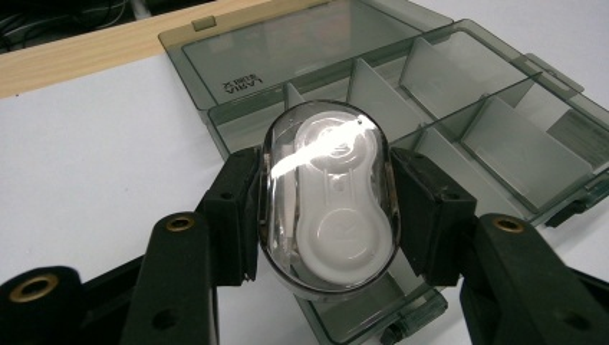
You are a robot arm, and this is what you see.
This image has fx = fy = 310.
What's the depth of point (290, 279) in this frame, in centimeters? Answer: 7.5 cm from the camera.
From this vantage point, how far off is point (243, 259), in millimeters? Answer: The depth is 79 mm.
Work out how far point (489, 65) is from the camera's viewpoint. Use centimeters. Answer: 21.1 cm from the camera.
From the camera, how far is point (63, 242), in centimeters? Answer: 16.6 cm or so.
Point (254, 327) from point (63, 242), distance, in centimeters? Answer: About 11.4 cm.
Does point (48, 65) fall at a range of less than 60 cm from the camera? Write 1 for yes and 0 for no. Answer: 1
